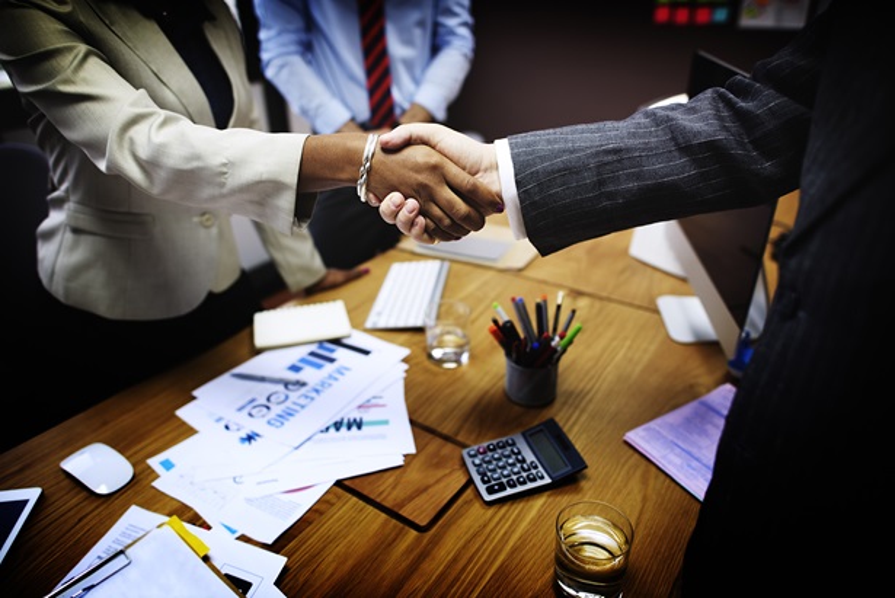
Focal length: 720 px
the white computer mouse at column 99, row 467 width estimate - 5.9 cm
distance camera to the black calculator at column 523, row 461 - 89.0 cm
physical length of the black calculator at column 523, row 461 - 13.4 cm
